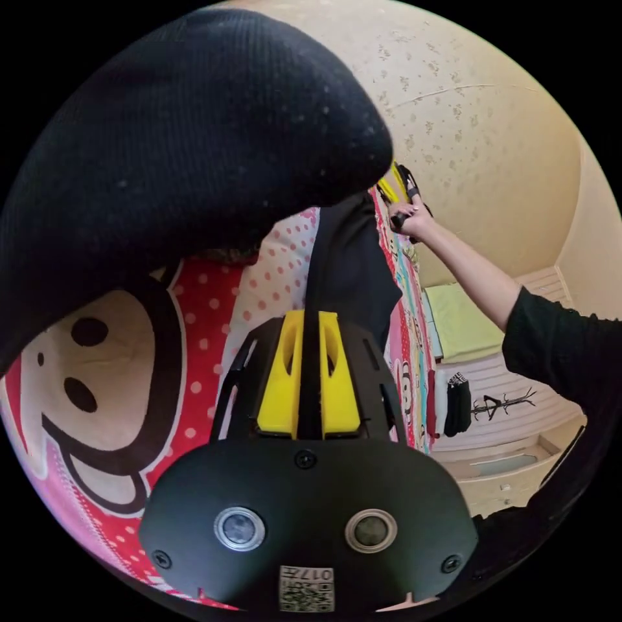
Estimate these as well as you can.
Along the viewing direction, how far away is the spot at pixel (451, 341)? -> 1.652 metres
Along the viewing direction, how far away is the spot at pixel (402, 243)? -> 1.052 metres
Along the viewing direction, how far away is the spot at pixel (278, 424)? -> 0.061 metres
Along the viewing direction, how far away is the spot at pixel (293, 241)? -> 0.194 metres
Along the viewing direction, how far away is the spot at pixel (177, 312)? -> 0.094 metres
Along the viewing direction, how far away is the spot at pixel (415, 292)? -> 1.036 metres
